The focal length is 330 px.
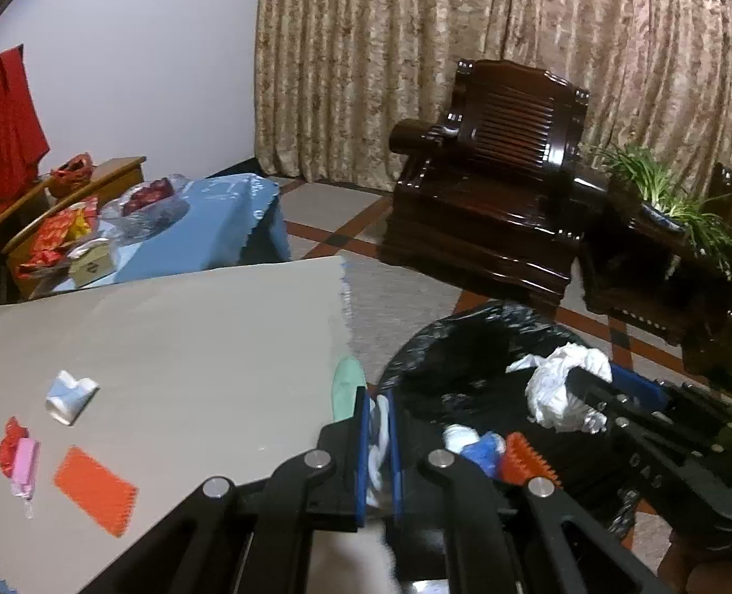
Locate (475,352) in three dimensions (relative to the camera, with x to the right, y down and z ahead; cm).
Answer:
(14.6, 7.3, 41.3)

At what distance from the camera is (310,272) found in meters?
0.54

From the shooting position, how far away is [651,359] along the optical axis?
3.279ft

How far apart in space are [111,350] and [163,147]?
1.85 metres

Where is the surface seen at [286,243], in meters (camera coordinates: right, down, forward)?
(-0.293, -0.200, 1.163)

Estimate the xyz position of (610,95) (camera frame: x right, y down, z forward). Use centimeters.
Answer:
(126.2, -110.4, 108.8)

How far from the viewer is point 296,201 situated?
2.03 meters

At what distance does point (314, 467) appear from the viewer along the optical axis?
0.249 ft

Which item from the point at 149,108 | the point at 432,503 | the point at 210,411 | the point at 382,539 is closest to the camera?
the point at 432,503

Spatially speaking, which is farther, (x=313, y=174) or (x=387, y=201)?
(x=313, y=174)

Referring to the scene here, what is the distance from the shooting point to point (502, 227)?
3.611ft

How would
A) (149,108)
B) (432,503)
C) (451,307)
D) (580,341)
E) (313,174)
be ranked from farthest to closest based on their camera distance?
(313,174)
(149,108)
(451,307)
(580,341)
(432,503)

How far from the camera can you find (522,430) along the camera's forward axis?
398 millimetres

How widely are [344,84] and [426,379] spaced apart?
2.10 m

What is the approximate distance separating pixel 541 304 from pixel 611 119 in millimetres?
1138

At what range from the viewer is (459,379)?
0.43 m

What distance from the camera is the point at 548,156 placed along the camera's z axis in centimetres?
132.5

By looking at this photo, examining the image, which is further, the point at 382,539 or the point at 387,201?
the point at 387,201

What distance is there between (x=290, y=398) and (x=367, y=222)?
153.3 cm

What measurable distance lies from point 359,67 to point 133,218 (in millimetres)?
1771

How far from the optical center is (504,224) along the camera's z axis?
3.576 ft

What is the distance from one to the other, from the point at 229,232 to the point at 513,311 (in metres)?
0.65
